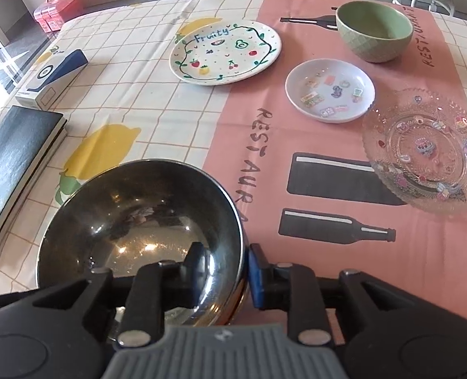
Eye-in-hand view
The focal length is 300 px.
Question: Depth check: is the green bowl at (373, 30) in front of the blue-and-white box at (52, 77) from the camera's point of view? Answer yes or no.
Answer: Yes.

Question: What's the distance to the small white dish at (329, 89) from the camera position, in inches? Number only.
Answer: 12.2

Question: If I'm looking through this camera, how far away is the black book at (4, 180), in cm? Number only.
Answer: 30.3

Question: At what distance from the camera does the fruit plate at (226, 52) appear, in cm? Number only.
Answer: 36.6

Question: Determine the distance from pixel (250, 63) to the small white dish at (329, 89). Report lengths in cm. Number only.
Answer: 10.2

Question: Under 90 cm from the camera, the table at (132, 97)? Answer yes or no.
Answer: Yes.

